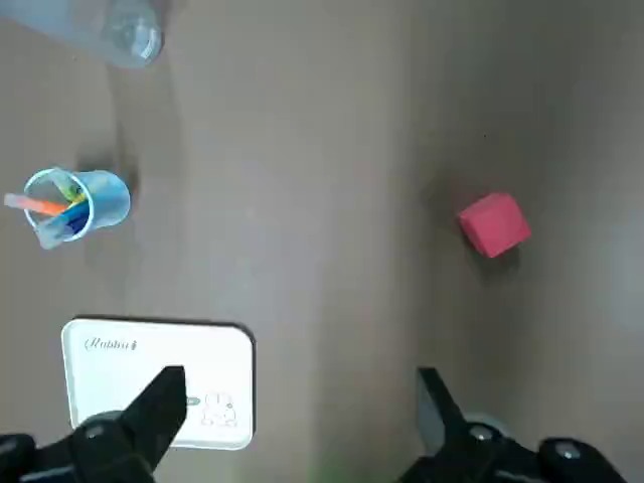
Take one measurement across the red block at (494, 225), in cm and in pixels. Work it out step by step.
Real size ≈ 7.9 cm
Edge pixels: (480, 199), (508, 249)
Size in pixels = √((508 − 480)² + (249 − 199)²) = 57 px
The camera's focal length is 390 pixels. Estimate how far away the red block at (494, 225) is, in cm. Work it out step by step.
Distance from the camera = focal length × real size ÷ size in pixels = 390 × 7.9 ÷ 57 = 54.1 cm
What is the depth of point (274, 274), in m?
0.59
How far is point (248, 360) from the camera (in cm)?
61.8
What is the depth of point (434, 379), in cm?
12.7
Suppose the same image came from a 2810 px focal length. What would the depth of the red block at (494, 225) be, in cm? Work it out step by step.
Distance from the camera = focal length × real size ÷ size in pixels = 2810 × 7.9 ÷ 57 = 389.5 cm
